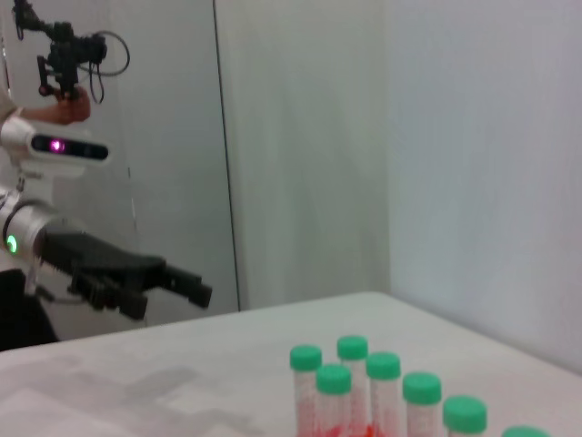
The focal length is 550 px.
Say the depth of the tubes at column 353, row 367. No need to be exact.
0.4 m

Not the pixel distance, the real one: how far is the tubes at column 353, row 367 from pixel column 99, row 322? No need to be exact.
1.7 m

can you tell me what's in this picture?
a group of clear tubes with green caps stands by a white table, with a robot arm and black gripper on the left and pale panels behind.

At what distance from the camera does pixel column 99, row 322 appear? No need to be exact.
1.9 m

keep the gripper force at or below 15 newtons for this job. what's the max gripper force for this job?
the gripper force limit is 15 newtons.

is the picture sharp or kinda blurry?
it's a bit blurry and soft, though the scene is brightly lit.

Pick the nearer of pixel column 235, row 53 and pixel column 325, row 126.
Pixel column 325, row 126

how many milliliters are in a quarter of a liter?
there are 250 milliliters in a quarter of a liter.

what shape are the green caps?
short round cylinders

